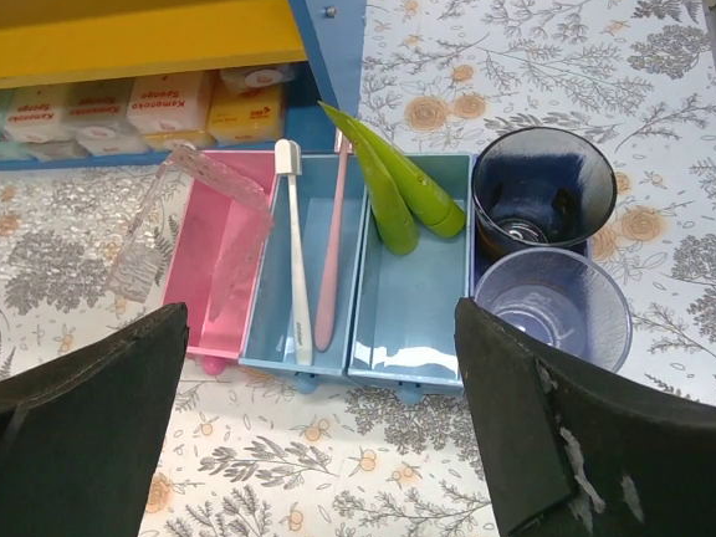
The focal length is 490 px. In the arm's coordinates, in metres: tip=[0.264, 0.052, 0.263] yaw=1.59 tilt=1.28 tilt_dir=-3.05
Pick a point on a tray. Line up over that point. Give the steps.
Tray: pixel (270, 341)
Spot straight below the gripper: (391, 393)
Error right in the picture ≈ -0.093 m
Error up in the picture ≈ 0.043 m
Picture right, in the arm's axes = (cos(yaw), sin(yaw)) = (cos(1.59), sin(1.59)) = (-0.019, 1.000)
Picture up, in the arm's axes = (-sin(yaw), cos(yaw)) = (-1.000, -0.019)
Move = error right × picture right + error up × picture up = -0.093 × (-0.019, 1.000) + 0.043 × (-1.000, -0.019) = (-0.041, -0.094) m
Goal = tip + move = (0.264, 0.052) + (-0.041, -0.094) = (0.223, -0.042) m
Length of the move = √((-0.041)² + (-0.094)²) = 0.103 m
Lined up to begin with (within 0.02 m)? 0.103 ≥ 0.02, so no
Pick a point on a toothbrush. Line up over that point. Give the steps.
Toothbrush: pixel (287, 151)
Spot straight below the gripper: (391, 393)
Error right in the picture ≈ -0.065 m
Error up in the picture ≈ 0.172 m
Picture right, in the arm's axes = (cos(yaw), sin(yaw)) = (cos(1.59), sin(1.59)) = (-0.019, 1.000)
Picture up, in the arm's axes = (-sin(yaw), cos(yaw)) = (-1.000, -0.019)
Move = error right × picture right + error up × picture up = -0.065 × (-0.019, 1.000) + 0.172 × (-1.000, -0.019) = (-0.171, -0.068) m
Goal = tip + move = (0.264, 0.052) + (-0.171, -0.068) = (0.093, -0.016) m
Length of the move = √((-0.171)² + (-0.068)²) = 0.184 m
Lined up to begin with (within 0.02 m)? 0.184 ≥ 0.02, so no
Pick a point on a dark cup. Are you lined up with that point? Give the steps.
Dark cup: pixel (543, 185)
Spot straight below the gripper: (391, 393)
Error right in the picture ≈ 0.117 m
Error up in the picture ≈ 0.137 m
Picture right, in the arm's axes = (cos(yaw), sin(yaw)) = (cos(1.59), sin(1.59)) = (-0.019, 1.000)
Picture up, in the arm's axes = (-sin(yaw), cos(yaw)) = (-1.000, -0.019)
Move = error right × picture right + error up × picture up = 0.117 × (-0.019, 1.000) + 0.137 × (-1.000, -0.019) = (-0.139, 0.114) m
Goal = tip + move = (0.264, 0.052) + (-0.139, 0.114) = (0.125, 0.166) m
Length of the move = √((-0.139)² + 0.114²) = 0.180 m
Lined up (within 0.02 m)? 0.180 ≥ 0.02, so no
